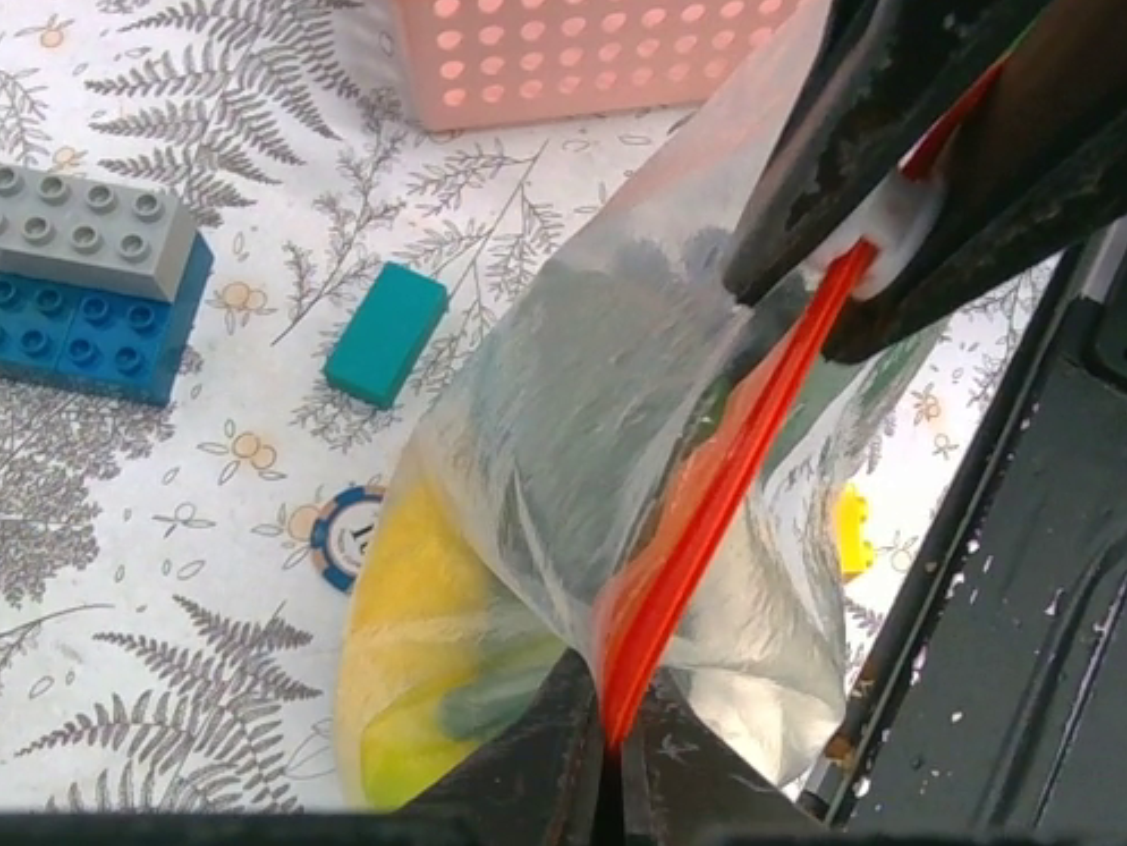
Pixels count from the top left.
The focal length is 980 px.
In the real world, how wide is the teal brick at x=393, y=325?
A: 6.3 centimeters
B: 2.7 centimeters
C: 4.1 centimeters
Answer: B
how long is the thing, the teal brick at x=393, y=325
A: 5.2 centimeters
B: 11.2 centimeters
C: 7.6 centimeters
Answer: A
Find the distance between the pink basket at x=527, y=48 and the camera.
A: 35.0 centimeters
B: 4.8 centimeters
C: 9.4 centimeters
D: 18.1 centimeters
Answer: A
